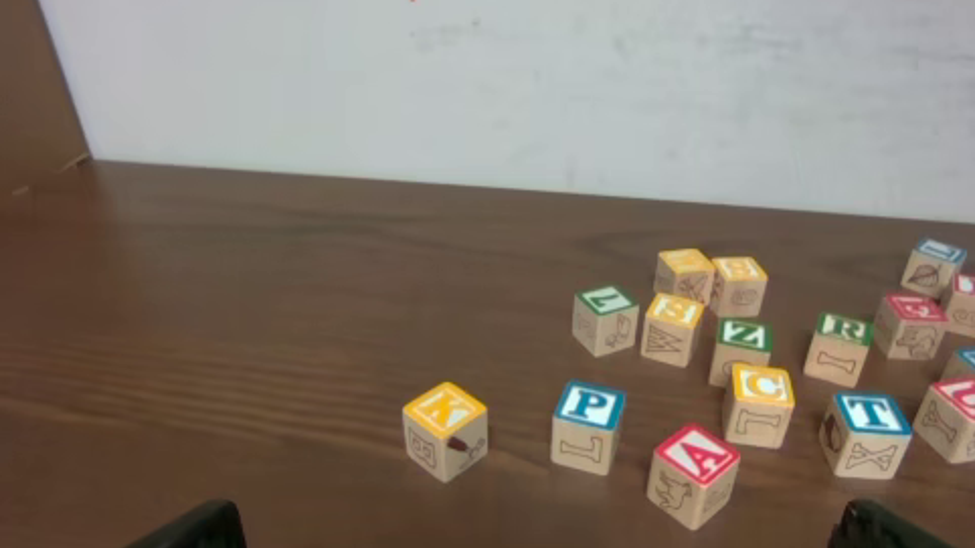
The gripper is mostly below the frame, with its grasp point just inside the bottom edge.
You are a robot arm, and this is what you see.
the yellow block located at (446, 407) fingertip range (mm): 226
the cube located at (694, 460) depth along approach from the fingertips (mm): 163
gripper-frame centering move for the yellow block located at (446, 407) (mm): 42 to the left; 111 down
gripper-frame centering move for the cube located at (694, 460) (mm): 72 to the right; 119 down
